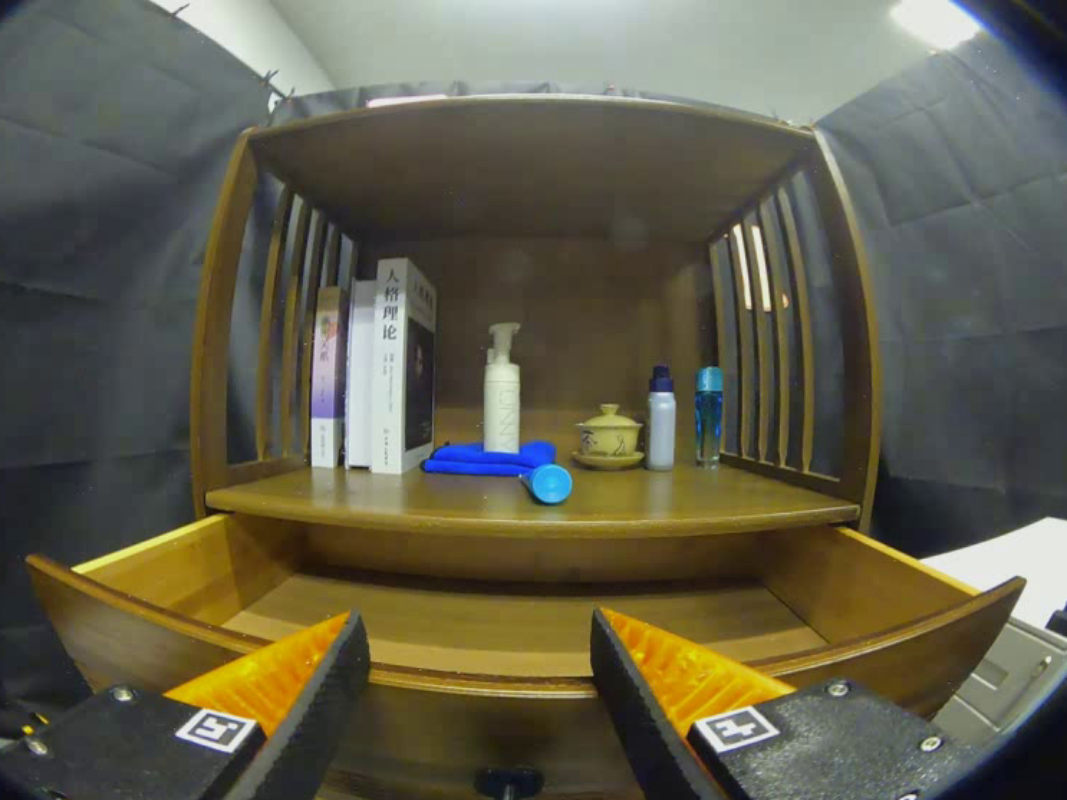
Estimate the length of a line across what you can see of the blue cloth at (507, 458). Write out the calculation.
Actual size ≈ 14.7 cm
Edge pixels: (425, 462), (554, 457)
Apparent size = √((554 − 425)² + (462 − 457)²) = 129 px
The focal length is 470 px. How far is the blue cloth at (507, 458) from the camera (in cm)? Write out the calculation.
Distance from the camera = focal length × actual size / apparent size = 470 × 14.7 / 129 = 53.6 cm
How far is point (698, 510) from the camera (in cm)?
32.2
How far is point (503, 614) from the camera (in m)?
0.379
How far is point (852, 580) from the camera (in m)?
0.247
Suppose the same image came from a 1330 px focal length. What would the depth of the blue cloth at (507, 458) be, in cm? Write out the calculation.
Distance from the camera = focal length × actual size / apparent size = 1330 × 14.7 / 129 = 151.6 cm
